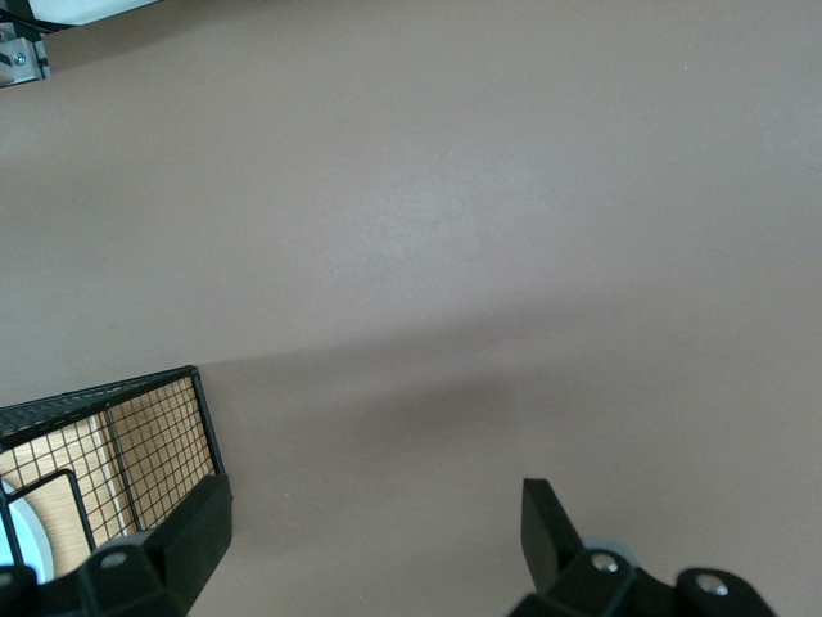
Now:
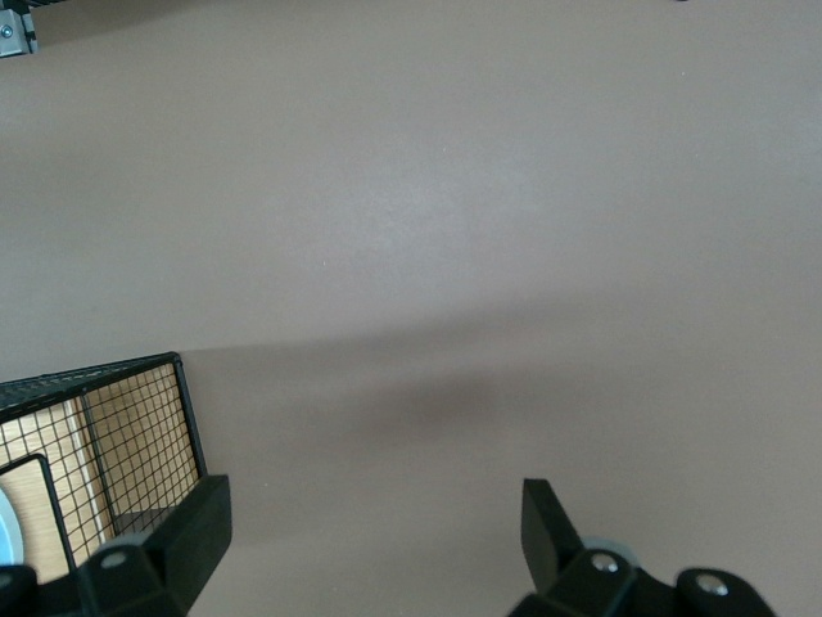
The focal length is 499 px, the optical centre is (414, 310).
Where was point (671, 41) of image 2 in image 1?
[672, 37]
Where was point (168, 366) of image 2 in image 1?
[187, 380]
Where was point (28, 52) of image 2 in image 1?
[41, 77]
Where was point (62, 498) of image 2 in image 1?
[90, 512]
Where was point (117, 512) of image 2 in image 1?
[143, 525]
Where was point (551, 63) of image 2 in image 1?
[554, 64]
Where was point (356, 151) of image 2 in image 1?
[364, 159]
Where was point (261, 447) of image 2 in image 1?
[281, 457]
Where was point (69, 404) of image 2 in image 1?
[94, 419]
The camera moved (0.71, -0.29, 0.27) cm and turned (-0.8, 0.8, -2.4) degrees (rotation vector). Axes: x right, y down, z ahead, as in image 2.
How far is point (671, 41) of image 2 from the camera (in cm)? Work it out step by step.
Match in image 1: (672, 37)
Lens distortion: small
Corrected for the turn = (672, 37) rotated by (0.8, -0.8, 2.4) degrees = (676, 41)
Shift in x = 676 - 671 = 5 px, too small to triangulate
Estimated depth ≈ 47.4 cm
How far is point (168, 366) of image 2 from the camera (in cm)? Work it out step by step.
Match in image 1: (187, 380)
Lens distortion: small
Corrected for the turn = (187, 380) rotated by (0.8, -0.8, 2.4) degrees = (176, 364)
Shift in x = 176 - 168 = 8 px, too small to triangulate
Estimated depth ≈ 50.5 cm
